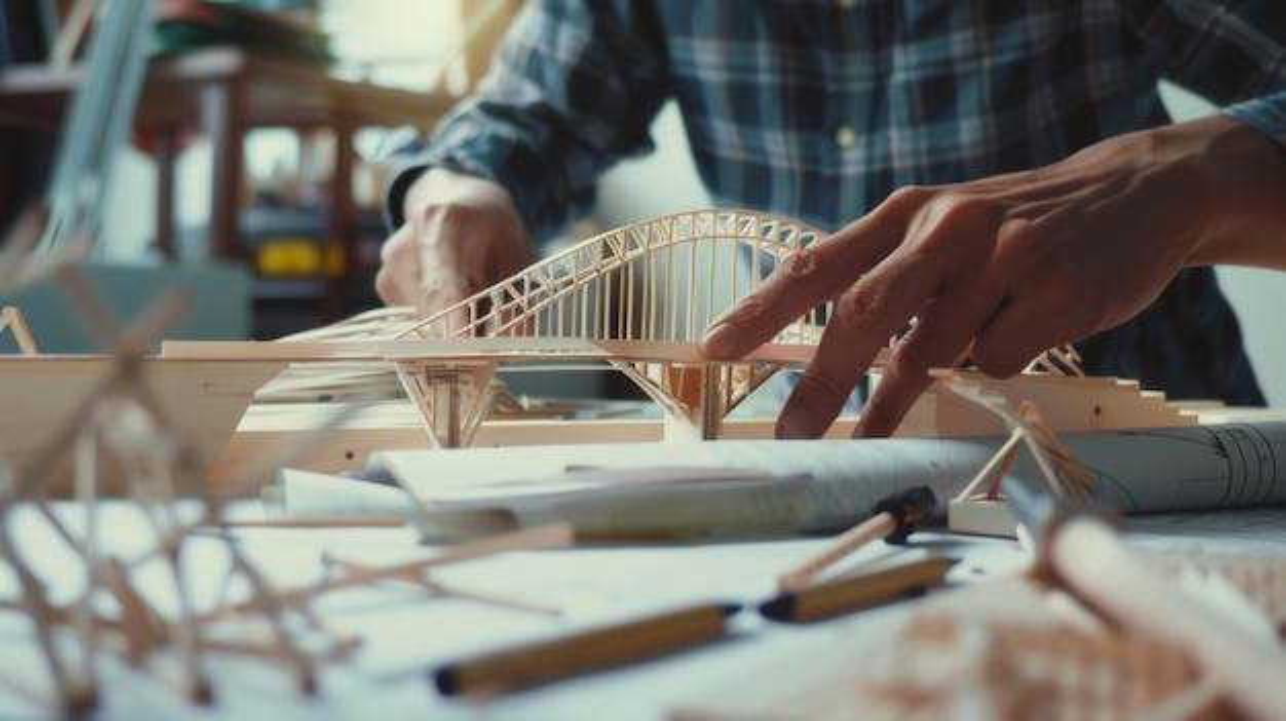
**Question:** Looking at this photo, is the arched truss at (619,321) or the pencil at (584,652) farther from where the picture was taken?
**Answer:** arched truss

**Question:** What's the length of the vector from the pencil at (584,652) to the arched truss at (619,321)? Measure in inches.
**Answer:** 17.1

